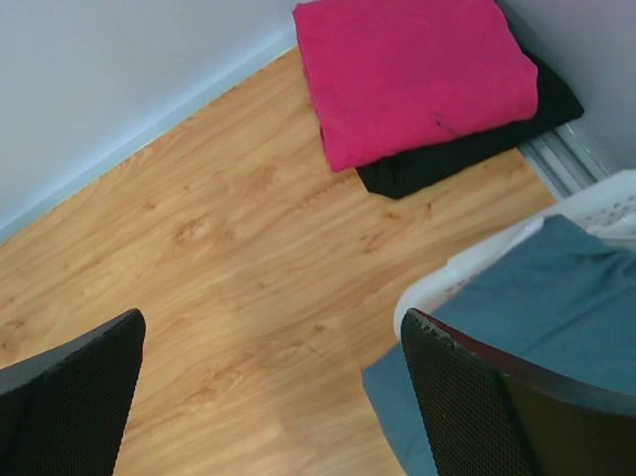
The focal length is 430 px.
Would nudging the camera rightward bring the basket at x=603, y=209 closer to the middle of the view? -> yes
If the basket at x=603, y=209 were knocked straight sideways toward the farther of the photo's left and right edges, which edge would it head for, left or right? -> left
